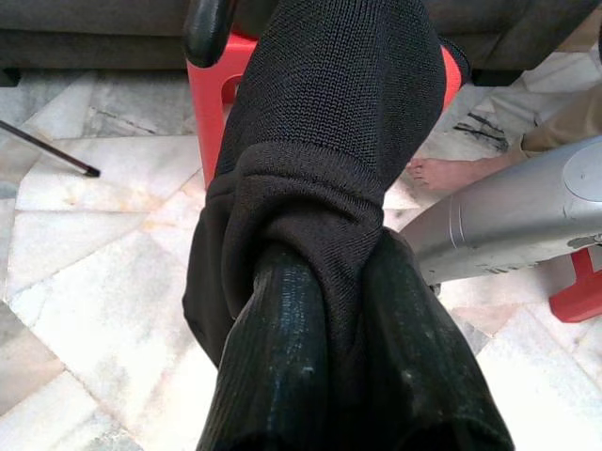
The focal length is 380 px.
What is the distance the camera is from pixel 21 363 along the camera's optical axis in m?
0.793

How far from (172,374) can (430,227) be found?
2.088ft

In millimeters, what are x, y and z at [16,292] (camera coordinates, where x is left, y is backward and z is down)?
(649, -855, 147)

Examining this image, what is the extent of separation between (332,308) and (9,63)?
4.297 feet

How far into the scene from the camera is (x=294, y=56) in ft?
0.302

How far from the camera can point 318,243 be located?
2.84 inches

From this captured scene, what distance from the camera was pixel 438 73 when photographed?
0.113m

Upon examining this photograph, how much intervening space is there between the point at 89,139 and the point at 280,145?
1142 mm

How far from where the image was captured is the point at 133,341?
817 millimetres

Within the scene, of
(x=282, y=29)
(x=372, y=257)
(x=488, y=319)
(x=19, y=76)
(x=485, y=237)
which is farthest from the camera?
(x=19, y=76)

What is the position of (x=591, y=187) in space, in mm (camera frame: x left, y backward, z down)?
(-217, -282, -30)

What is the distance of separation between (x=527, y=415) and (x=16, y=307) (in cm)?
113.6

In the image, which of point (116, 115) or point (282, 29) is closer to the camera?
point (282, 29)

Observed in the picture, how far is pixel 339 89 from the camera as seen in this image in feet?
0.285

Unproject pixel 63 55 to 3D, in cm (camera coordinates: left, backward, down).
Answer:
(63.3, -99.4, -45.6)

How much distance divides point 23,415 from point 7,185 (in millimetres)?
568

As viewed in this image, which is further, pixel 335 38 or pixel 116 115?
pixel 116 115

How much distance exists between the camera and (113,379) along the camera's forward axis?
30.83 inches

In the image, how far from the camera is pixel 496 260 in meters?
0.374

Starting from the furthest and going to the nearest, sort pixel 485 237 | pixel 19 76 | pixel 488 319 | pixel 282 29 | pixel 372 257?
1. pixel 19 76
2. pixel 488 319
3. pixel 485 237
4. pixel 282 29
5. pixel 372 257

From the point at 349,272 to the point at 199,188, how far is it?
0.962 metres

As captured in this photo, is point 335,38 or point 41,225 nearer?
point 335,38

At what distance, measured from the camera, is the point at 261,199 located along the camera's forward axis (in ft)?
0.265
